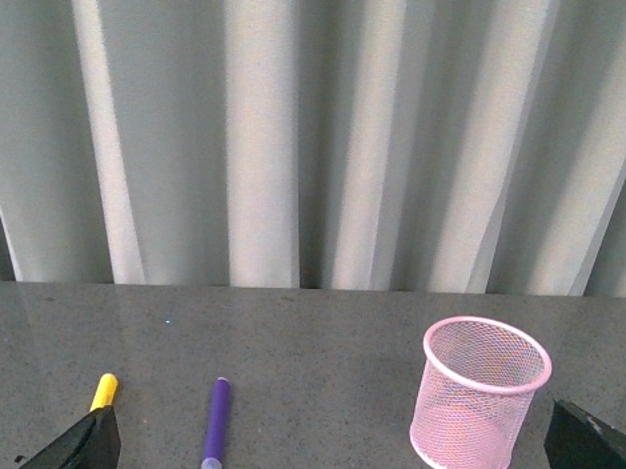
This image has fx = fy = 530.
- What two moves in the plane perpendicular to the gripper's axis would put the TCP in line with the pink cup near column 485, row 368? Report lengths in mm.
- Right 160 mm, down 183 mm.
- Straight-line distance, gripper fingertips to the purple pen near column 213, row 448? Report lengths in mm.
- Approximately 334 mm.
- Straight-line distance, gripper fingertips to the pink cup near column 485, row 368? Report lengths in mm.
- Approximately 363 mm.
